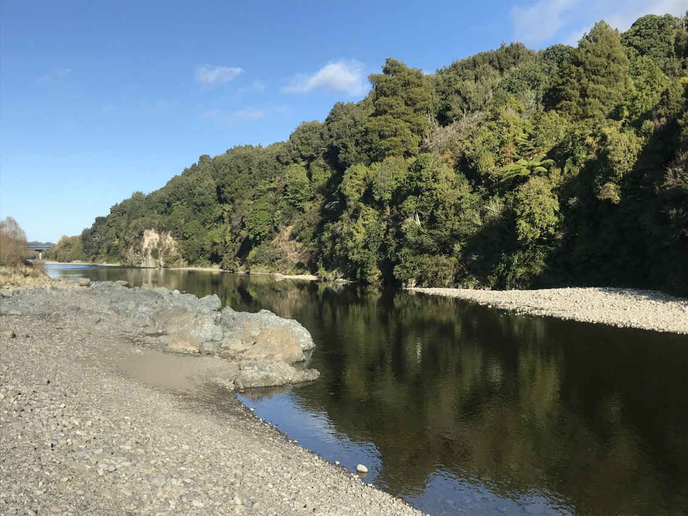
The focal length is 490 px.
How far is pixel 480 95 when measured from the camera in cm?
7219

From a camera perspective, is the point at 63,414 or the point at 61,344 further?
the point at 61,344

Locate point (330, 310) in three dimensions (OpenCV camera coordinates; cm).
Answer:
(-116, 448, 4166)

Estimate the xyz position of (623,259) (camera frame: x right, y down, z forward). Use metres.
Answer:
(21.93, 0.12, 38.41)

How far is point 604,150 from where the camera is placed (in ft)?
122

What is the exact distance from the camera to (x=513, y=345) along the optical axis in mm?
26266

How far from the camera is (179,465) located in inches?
438

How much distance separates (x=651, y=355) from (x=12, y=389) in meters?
25.3

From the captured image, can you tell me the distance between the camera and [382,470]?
12711mm

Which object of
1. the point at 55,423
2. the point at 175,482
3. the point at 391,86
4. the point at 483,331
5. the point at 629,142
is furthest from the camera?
the point at 391,86

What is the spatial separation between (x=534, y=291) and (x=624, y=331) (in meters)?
14.8

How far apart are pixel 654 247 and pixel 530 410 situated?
24953 mm

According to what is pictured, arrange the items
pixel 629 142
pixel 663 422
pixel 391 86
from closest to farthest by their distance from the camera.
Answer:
1. pixel 663 422
2. pixel 629 142
3. pixel 391 86

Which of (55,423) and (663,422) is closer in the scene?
(55,423)

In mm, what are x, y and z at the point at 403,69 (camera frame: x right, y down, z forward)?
(8972, -28572, 74062)

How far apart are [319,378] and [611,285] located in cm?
2924

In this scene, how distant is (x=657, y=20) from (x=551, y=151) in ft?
104

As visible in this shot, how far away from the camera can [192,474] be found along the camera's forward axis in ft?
35.1

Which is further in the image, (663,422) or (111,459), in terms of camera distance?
(663,422)

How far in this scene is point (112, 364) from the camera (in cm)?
2105

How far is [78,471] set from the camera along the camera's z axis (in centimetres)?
977

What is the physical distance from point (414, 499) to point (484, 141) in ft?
166

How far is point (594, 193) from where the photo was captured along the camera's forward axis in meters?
40.3
